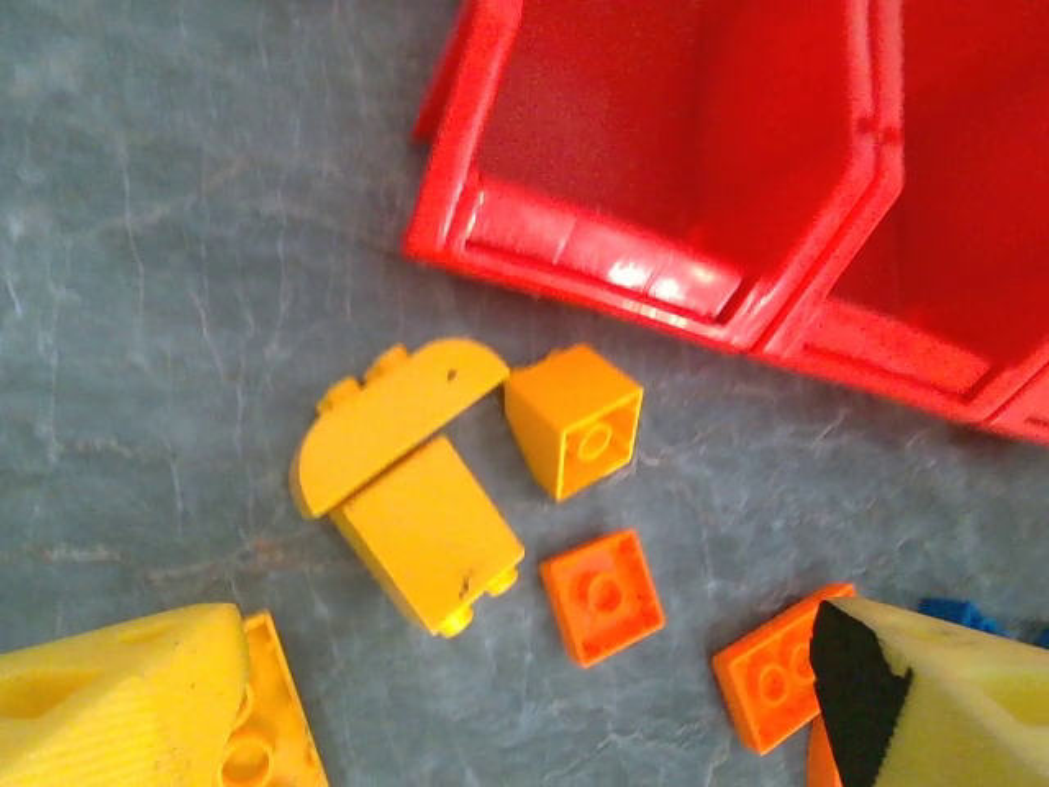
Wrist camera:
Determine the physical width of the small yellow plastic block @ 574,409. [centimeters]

4.1 centimeters

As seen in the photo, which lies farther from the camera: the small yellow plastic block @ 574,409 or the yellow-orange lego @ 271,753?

The small yellow plastic block

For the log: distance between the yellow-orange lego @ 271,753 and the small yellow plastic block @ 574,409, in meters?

0.117 meters

